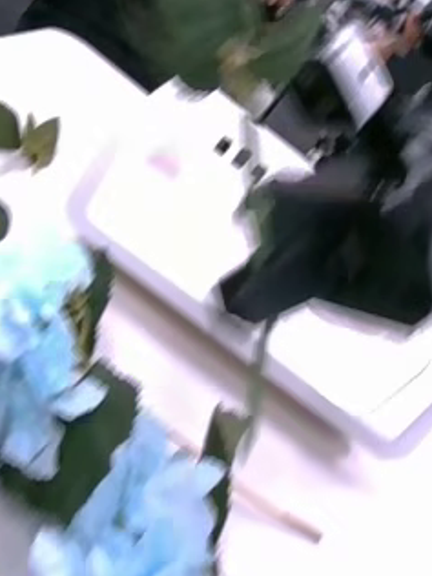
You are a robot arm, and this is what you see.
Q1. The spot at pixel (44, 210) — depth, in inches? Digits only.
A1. 24.4

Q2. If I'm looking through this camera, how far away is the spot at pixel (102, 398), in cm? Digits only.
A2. 38.7

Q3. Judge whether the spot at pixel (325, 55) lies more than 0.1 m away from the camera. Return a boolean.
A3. True

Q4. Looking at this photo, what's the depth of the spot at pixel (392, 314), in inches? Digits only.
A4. 11.7

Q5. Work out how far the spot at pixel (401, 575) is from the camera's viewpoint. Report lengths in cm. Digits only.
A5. 57.0

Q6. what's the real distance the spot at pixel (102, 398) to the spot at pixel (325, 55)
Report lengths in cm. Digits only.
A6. 20.9

